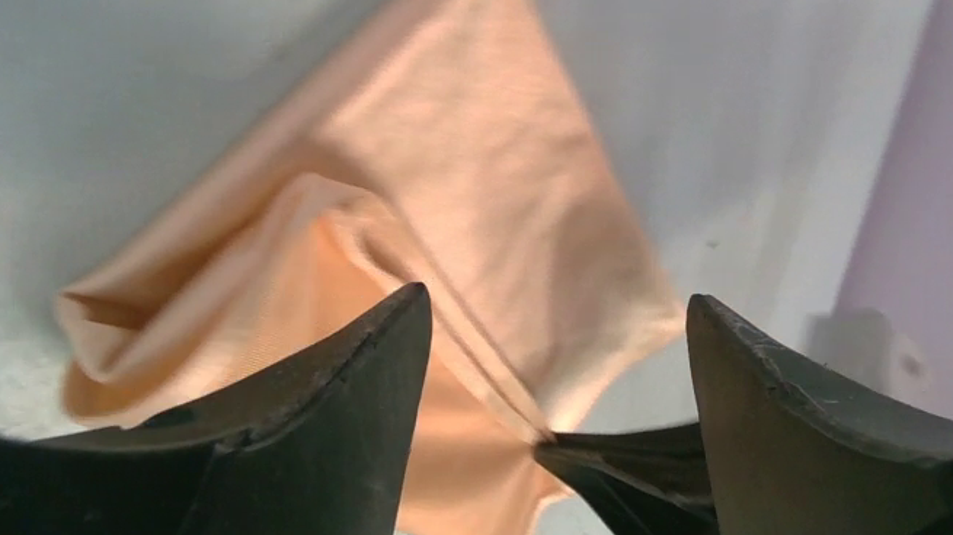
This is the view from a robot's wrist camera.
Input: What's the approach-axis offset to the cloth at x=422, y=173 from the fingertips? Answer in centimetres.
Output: Approx. 5.7 cm.
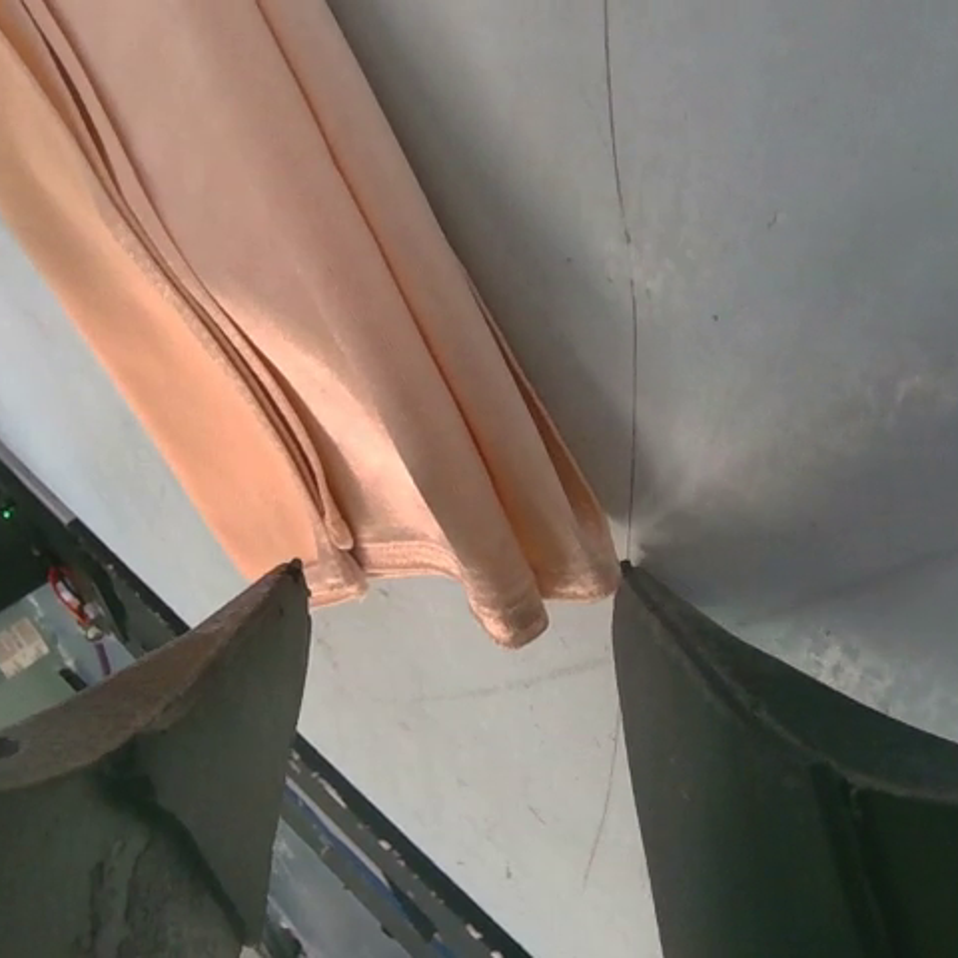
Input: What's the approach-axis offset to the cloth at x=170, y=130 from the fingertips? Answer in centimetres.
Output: Approx. 7.0 cm.
